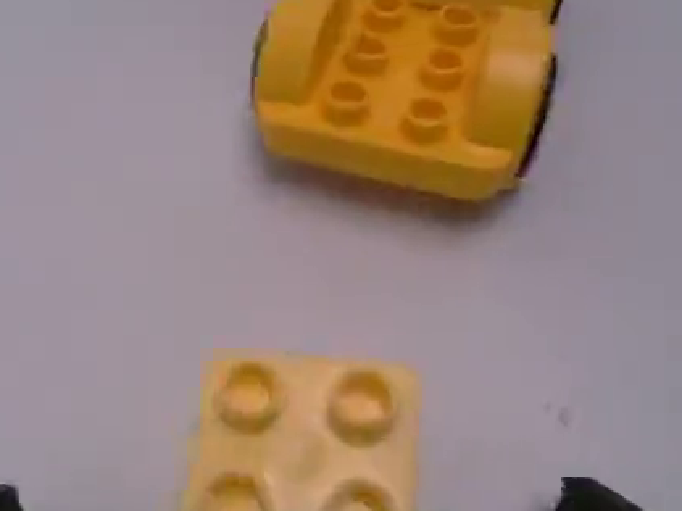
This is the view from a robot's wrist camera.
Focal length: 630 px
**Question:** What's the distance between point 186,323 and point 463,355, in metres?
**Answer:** Approx. 0.05 metres.

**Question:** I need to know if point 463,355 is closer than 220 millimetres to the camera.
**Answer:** Yes.

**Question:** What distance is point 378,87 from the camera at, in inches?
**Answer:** Approx. 5 inches.

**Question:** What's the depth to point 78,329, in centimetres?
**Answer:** Approx. 12 centimetres.

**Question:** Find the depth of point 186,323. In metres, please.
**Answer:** Approx. 0.12 metres.

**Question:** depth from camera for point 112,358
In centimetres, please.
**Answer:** Approx. 12 centimetres.

